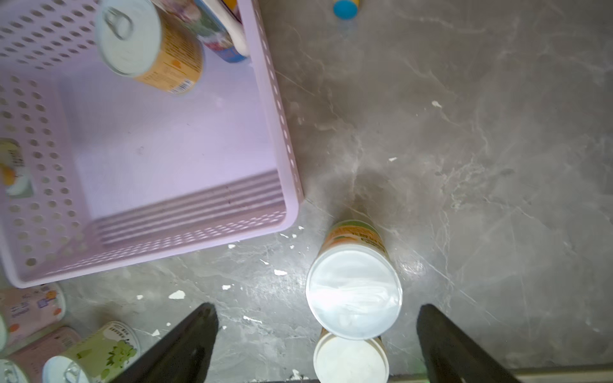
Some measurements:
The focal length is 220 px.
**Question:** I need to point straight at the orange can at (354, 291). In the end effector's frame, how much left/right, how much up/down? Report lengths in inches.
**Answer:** Move the gripper 1.3 inches to the right and 2.2 inches down.

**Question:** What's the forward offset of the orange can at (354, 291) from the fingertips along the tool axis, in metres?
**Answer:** Close to 0.060 metres.

